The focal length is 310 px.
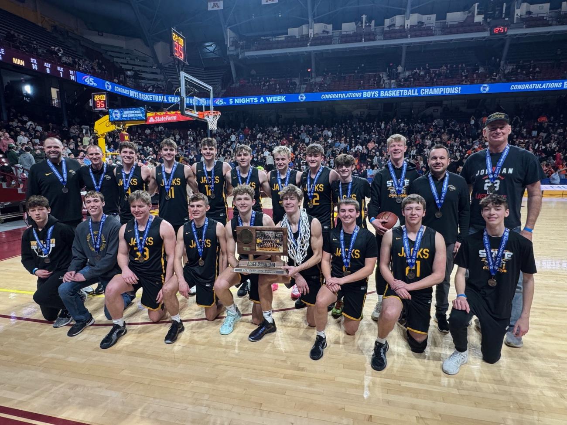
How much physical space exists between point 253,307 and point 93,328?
73.8 inches

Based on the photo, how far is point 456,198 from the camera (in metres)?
3.17

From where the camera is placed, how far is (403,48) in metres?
20.7

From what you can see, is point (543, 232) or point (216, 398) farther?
point (543, 232)

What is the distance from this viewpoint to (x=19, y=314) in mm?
3947

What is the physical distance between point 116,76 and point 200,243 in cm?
2534

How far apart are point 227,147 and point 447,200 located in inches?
767

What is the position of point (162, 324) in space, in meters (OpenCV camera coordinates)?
(-1.42, 1.32, 3.65)

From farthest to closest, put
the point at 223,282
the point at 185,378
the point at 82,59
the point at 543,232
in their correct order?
the point at 82,59
the point at 543,232
the point at 223,282
the point at 185,378

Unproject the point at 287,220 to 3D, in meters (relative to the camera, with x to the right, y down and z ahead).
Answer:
(0.05, 0.09, 3.43)

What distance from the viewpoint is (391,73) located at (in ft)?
71.7

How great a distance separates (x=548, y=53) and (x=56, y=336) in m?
28.8

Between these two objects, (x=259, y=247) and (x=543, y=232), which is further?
(x=543, y=232)

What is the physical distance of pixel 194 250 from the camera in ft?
11.8

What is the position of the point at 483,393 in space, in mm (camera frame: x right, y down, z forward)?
(1604, 1456, 2502)

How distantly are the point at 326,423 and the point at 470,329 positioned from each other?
2.16m

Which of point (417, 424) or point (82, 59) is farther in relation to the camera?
point (82, 59)

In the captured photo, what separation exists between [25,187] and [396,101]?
2024 centimetres

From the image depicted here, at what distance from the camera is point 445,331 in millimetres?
3371

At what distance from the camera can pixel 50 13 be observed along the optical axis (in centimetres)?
2147

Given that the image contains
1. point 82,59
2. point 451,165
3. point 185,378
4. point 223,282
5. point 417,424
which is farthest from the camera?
point 82,59

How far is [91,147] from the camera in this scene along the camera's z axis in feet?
13.8

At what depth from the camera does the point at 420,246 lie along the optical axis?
2.93 meters
